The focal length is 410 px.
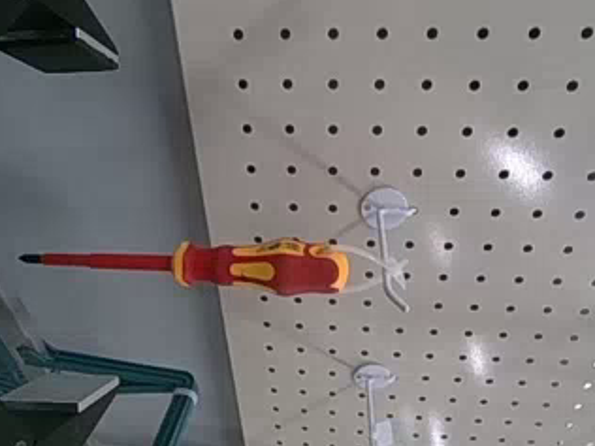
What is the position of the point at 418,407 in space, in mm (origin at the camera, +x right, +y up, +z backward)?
(119, -181, -392)

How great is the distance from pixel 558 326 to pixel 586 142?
0.520 feet

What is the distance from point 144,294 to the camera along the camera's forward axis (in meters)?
0.403

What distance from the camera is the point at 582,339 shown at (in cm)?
32.7

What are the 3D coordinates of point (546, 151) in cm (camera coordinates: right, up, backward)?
(16.2, 4.7, -25.6)

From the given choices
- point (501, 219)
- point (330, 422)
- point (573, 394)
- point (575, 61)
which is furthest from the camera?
point (330, 422)

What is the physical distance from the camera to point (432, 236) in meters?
0.298

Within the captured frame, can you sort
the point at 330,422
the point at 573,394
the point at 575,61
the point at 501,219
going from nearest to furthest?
the point at 575,61, the point at 501,219, the point at 573,394, the point at 330,422

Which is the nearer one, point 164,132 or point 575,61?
point 575,61

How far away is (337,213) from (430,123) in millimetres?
89

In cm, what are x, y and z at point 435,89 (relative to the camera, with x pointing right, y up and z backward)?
(8.5, 8.2, -24.7)

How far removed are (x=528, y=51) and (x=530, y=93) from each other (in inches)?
0.96

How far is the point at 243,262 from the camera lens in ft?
0.757

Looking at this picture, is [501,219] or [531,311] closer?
[501,219]

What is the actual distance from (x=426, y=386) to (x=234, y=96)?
1.005 ft

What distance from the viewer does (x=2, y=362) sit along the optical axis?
1.002 feet

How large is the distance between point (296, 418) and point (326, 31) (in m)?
0.366

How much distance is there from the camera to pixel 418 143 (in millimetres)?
266

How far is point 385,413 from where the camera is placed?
1.317ft

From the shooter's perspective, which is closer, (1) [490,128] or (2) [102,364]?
(1) [490,128]

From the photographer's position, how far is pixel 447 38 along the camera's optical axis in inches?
9.18

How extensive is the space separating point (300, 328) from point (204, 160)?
0.166m

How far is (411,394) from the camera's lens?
1.259 feet
